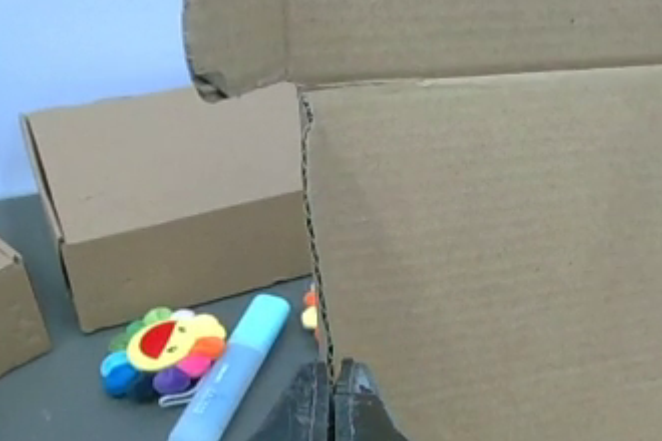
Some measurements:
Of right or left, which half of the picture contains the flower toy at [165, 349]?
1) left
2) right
1
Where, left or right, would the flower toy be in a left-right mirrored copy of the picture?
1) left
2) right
2
